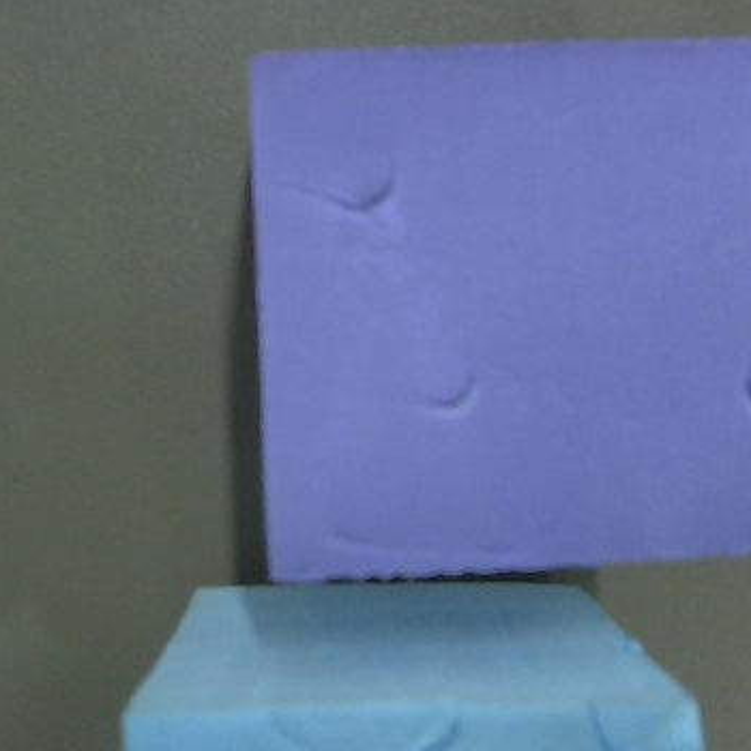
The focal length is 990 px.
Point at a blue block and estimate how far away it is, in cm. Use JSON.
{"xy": [408, 679], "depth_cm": 10.7}
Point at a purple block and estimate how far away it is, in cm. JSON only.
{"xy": [520, 312], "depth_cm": 10.4}
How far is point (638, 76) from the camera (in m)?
0.105
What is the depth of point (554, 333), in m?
0.105
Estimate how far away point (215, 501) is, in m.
0.164
